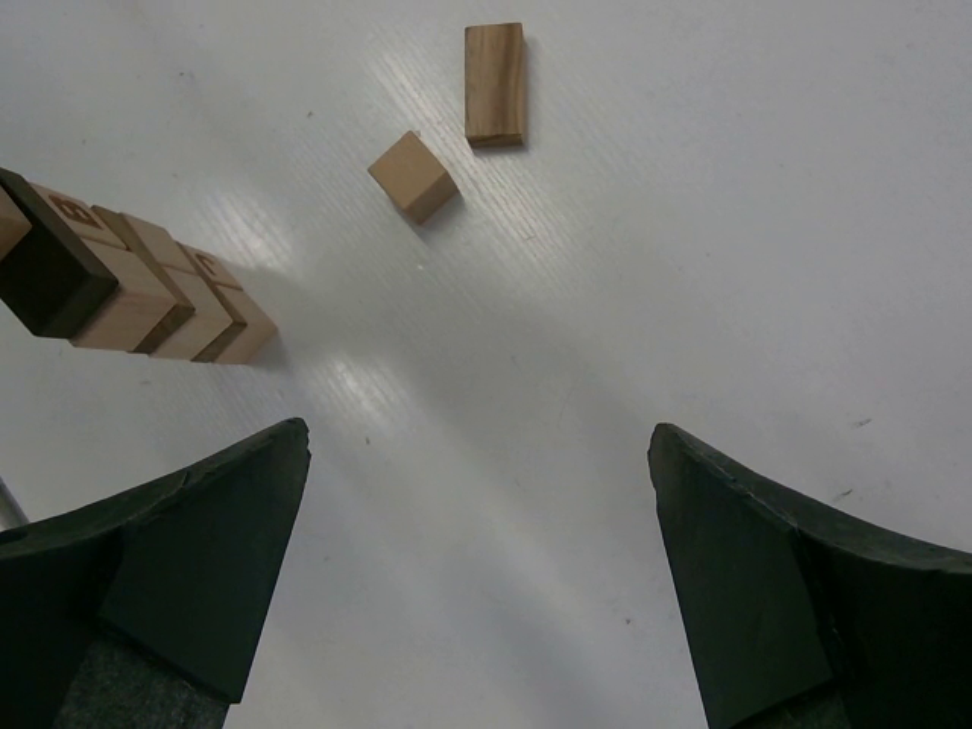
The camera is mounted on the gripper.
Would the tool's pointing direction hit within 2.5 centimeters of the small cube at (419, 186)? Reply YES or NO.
NO.
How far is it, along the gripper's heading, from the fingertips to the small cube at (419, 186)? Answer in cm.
17.1
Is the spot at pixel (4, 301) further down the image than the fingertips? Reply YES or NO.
NO.
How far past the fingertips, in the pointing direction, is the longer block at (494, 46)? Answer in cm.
23.8
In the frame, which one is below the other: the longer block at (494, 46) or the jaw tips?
The jaw tips.
